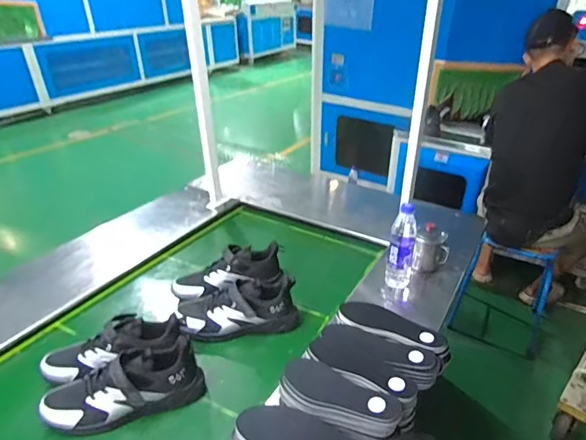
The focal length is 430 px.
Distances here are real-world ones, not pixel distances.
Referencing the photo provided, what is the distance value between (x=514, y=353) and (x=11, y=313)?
5.816 ft

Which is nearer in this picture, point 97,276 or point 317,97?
point 97,276

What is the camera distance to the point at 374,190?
2.737 m

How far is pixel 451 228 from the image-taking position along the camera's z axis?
47.72 inches

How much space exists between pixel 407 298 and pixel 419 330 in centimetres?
20.2

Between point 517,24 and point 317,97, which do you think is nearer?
point 517,24

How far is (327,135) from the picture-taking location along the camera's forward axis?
2842 millimetres

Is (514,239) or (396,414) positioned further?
(514,239)

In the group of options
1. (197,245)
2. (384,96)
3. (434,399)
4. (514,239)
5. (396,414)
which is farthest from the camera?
(384,96)

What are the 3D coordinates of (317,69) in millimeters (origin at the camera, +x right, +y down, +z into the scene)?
(166, -896, 2739)

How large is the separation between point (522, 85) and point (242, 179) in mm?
1107

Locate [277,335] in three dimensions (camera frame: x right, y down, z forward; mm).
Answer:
(-34, 261, 947)

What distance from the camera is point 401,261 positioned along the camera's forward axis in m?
0.999

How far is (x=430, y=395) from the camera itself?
4.697 ft

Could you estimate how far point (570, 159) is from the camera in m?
1.498

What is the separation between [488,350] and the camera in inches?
69.94

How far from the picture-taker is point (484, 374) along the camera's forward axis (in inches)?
65.67

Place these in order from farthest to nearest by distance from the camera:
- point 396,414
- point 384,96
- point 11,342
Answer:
1. point 384,96
2. point 11,342
3. point 396,414

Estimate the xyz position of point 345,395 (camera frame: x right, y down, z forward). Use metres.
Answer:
(0.089, 0.297, 0.684)

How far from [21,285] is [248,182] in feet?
2.478

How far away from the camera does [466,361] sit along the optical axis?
5.758 feet

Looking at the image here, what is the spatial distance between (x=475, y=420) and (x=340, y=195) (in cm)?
179.2

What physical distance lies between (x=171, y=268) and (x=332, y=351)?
1.811 feet
